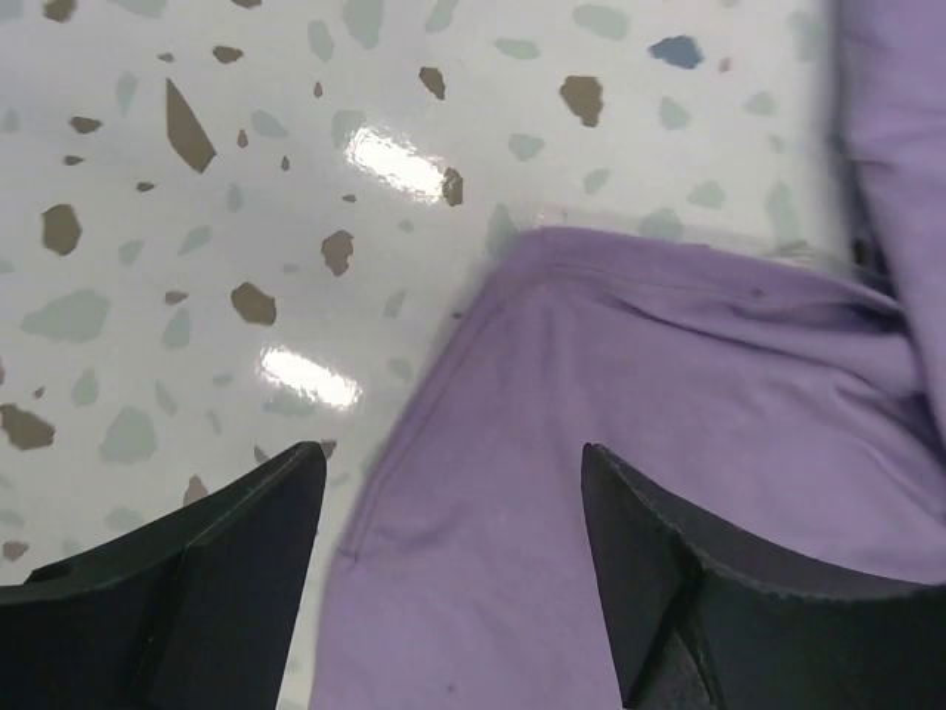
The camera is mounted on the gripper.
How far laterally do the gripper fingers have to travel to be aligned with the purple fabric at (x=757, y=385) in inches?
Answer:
4.8 inches to the right
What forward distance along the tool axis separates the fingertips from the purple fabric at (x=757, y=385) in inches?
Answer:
~2.7 inches
